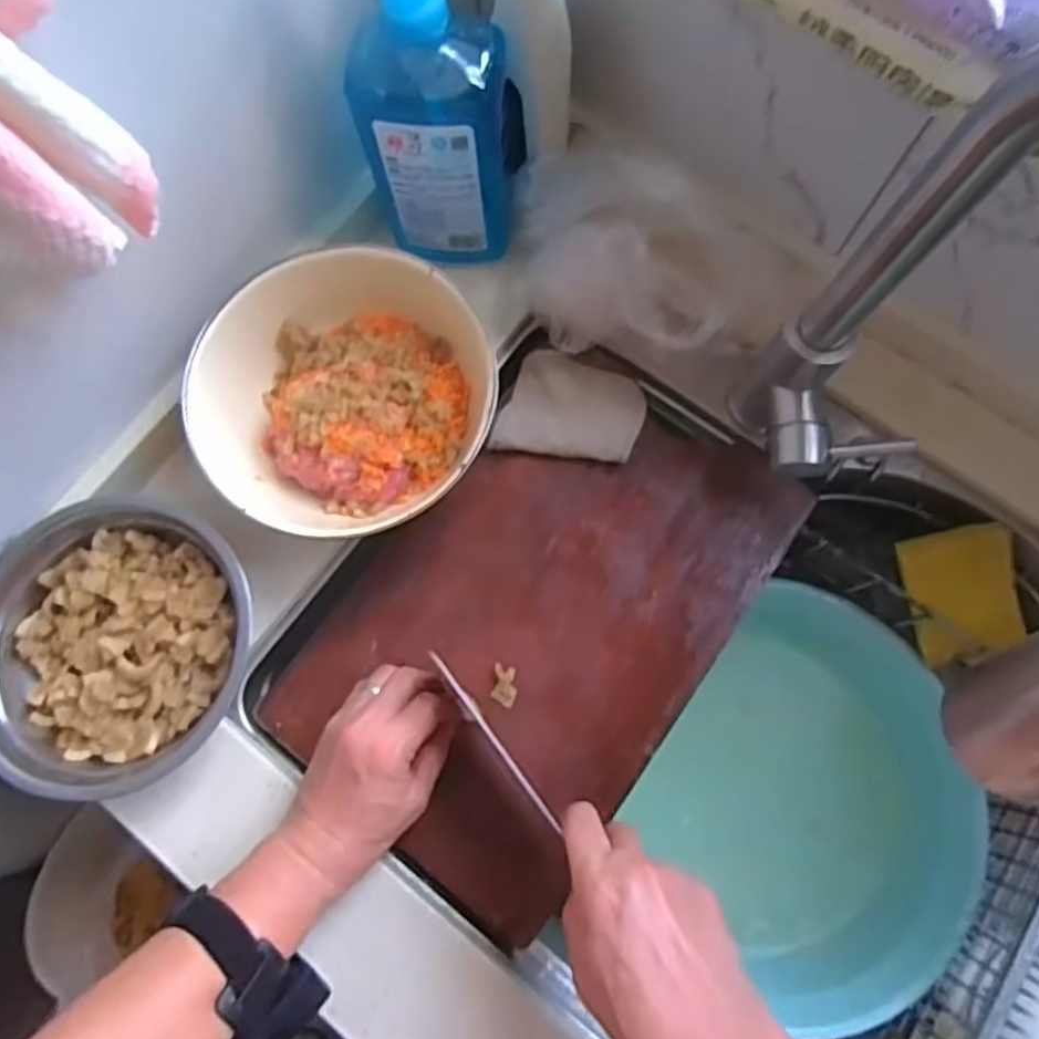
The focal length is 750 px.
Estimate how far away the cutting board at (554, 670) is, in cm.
53.8
